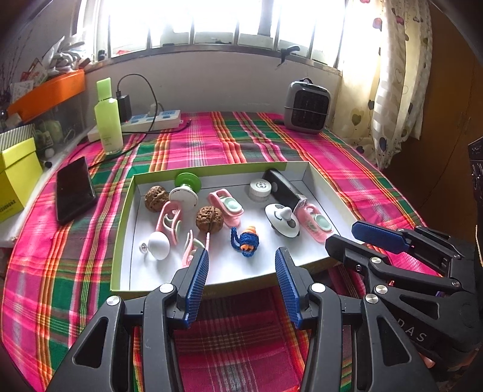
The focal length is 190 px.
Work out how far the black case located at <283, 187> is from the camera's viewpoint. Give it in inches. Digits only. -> 8.6
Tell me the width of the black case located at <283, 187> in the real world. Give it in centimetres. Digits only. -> 2.8
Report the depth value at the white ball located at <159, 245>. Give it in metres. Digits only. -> 0.152
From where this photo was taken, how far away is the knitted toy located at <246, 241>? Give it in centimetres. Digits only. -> 16.9
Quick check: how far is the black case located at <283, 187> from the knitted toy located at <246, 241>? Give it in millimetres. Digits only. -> 87
